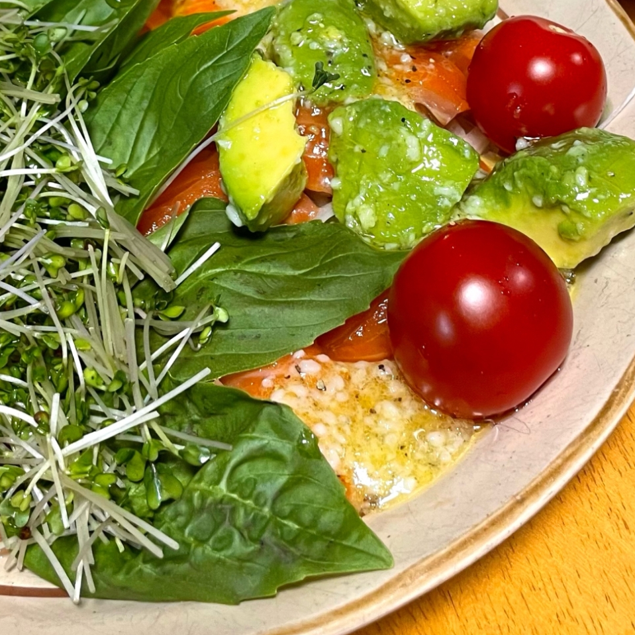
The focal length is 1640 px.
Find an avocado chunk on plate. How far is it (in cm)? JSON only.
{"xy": [572, 192], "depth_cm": 30.9}
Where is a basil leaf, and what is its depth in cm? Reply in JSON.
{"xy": [238, 514], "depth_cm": 28.0}
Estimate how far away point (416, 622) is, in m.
0.289
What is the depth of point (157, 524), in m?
0.287
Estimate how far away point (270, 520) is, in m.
0.277
